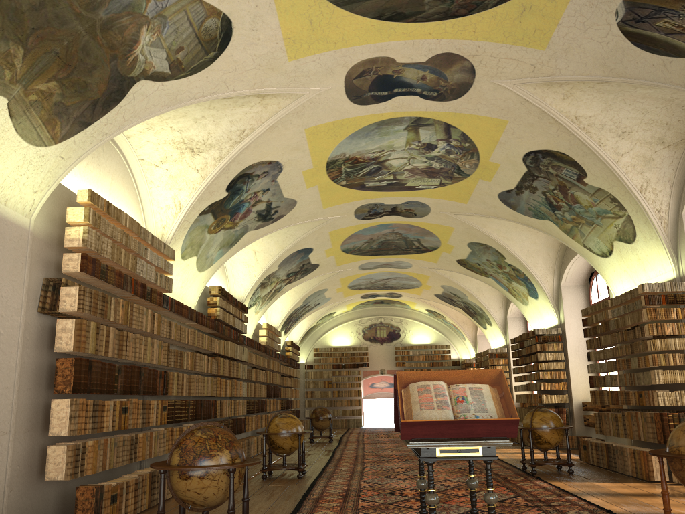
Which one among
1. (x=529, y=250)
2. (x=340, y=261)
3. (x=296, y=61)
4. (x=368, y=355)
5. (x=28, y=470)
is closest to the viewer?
(x=28, y=470)

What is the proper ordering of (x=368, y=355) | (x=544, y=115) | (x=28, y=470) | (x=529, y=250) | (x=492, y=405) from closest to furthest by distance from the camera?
(x=492, y=405) → (x=28, y=470) → (x=544, y=115) → (x=529, y=250) → (x=368, y=355)

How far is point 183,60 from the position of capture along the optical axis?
8.73m

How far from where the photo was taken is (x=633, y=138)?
11619 mm

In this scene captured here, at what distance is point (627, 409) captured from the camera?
46.1 ft

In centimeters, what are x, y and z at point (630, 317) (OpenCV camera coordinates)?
(611, 103, 1257)

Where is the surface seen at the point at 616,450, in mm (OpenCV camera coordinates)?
(5859, 3874, 12685)

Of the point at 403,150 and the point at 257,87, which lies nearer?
the point at 257,87

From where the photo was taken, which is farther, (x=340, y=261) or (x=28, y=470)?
(x=340, y=261)

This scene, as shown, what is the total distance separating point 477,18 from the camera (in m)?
9.28

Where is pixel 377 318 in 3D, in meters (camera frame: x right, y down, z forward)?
(2.24, 3.19, 37.80)

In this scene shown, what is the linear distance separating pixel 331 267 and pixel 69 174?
16.1 meters

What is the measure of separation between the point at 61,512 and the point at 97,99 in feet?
20.0

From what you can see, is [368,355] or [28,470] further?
[368,355]

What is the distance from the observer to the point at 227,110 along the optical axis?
36.3ft

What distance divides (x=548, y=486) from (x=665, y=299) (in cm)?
445

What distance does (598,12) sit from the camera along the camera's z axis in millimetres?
8581

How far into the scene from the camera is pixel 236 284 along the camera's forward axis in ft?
66.7

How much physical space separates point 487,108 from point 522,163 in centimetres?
240

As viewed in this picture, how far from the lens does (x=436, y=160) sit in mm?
14784

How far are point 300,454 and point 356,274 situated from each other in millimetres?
15207

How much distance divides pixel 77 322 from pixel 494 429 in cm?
579

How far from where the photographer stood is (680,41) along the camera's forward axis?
27.6ft
